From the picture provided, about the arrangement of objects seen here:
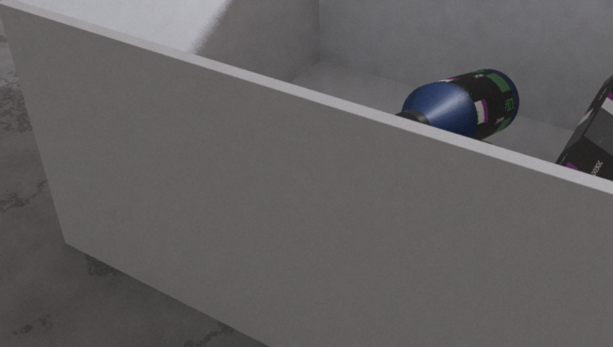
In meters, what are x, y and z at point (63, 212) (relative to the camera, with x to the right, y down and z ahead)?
(-0.200, 0.032, 0.627)

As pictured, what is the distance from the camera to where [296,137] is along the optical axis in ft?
1.395

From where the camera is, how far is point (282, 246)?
1.587 feet

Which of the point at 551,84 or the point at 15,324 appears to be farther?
the point at 551,84

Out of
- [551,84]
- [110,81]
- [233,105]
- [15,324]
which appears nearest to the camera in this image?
[233,105]

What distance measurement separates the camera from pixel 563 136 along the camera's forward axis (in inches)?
29.84

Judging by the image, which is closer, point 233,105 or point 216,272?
point 233,105

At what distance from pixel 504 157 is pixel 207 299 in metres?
0.289

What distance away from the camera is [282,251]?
0.486 metres

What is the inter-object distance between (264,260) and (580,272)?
21.2 cm

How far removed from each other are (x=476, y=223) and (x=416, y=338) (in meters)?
0.106

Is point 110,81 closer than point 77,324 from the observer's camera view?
Yes

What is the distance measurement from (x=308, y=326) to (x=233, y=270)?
6.5cm

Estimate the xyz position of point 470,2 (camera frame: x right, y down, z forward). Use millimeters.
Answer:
(164, -171, 758)

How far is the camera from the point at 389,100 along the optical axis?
82.6 centimetres

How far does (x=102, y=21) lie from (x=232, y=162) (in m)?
0.208

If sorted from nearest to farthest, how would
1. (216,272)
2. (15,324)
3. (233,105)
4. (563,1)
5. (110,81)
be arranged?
1. (233,105)
2. (110,81)
3. (216,272)
4. (15,324)
5. (563,1)

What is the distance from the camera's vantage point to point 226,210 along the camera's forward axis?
498 mm

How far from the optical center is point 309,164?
0.430 metres

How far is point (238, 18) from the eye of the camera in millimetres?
748

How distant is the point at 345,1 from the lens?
0.844 meters

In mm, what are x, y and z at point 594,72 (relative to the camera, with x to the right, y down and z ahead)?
(274, -96, 722)

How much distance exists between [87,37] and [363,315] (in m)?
0.249
